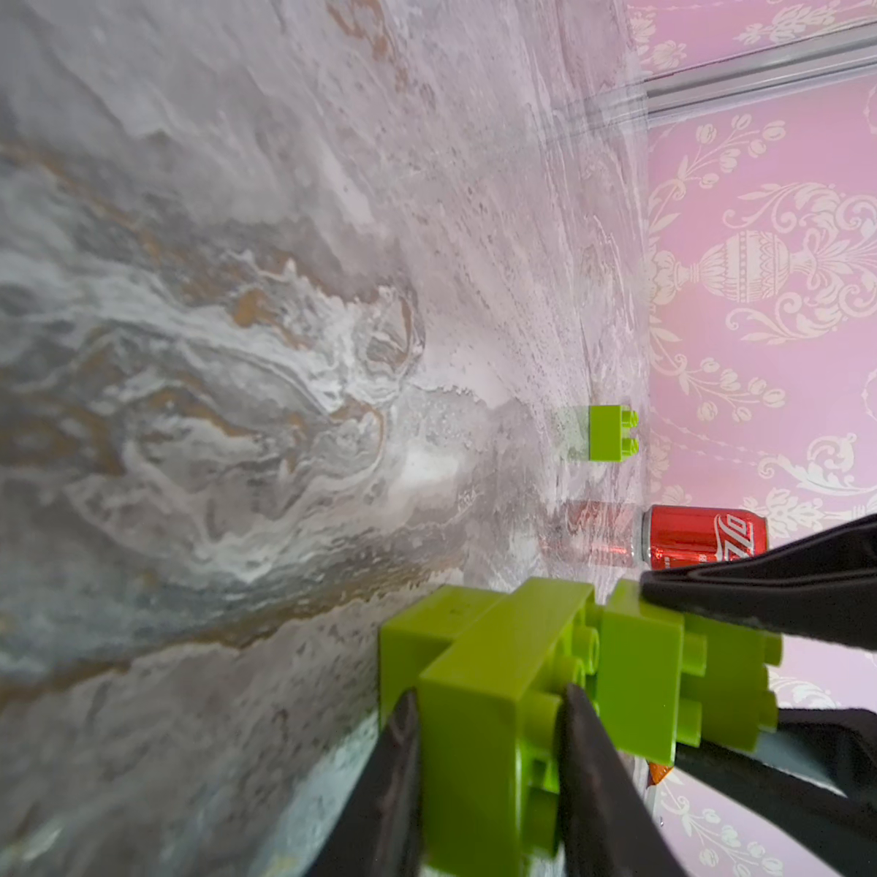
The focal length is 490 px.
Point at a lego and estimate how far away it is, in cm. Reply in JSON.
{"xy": [612, 418], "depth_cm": 29.3}
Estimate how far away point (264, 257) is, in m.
0.083
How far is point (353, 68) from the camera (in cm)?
10.3
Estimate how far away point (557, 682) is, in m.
0.097
